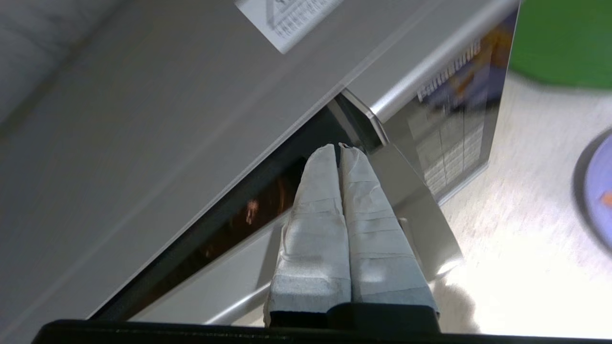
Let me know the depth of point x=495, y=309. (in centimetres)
33.3 centimeters.
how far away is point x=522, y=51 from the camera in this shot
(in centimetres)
38.9 centimeters.
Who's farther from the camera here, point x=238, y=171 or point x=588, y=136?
Point x=588, y=136.
